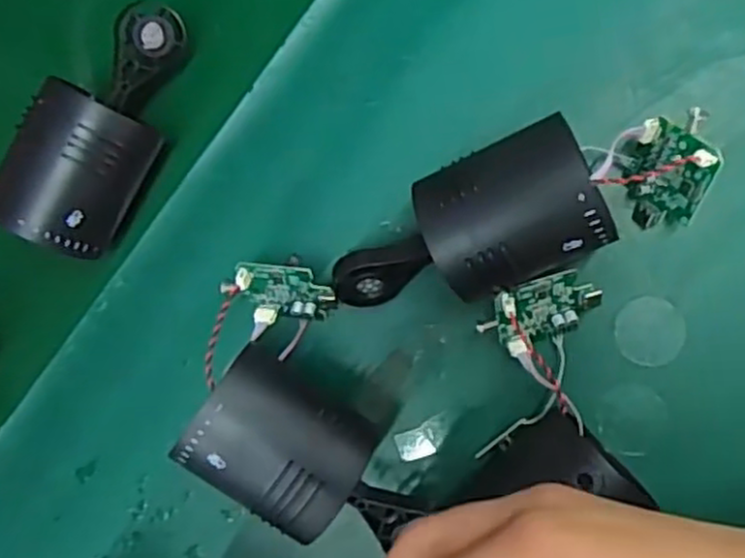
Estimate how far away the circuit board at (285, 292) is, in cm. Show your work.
Endpoints: (239, 291), (334, 291)
Real span ≈ 4.1 cm
Span in pixels = 334 - 239 = 95 px
Focal length ≈ 730 px
Distance from the camera = focal length · real span / span in pixels = 730 · 4.1 / 95 = 31.5 cm
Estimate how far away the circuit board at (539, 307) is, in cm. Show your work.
Endpoints: (479, 333), (592, 285)
Real span ≈ 5.1 cm
Span in pixels = √((592 - 479)² + (333 - 285)²) = 123 px
Distance from the camera = focal length · real span / span in pixels = 730 · 5.1 / 123 = 30.3 cm
